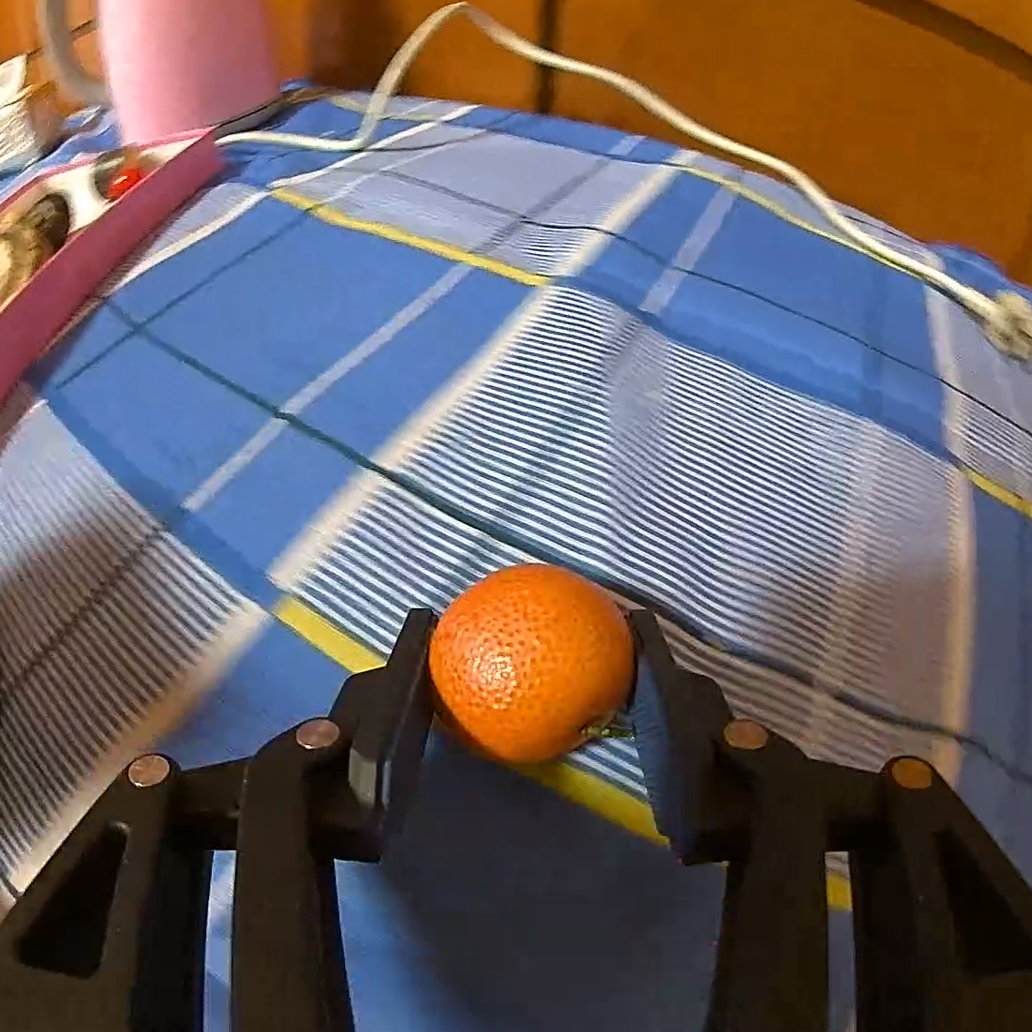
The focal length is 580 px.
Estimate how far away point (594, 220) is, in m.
0.255
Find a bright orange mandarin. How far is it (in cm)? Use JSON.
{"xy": [533, 651], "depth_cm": 9.0}
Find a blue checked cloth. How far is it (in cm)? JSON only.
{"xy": [486, 338], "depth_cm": 19.7}
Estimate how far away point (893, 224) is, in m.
0.320
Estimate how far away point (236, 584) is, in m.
0.130
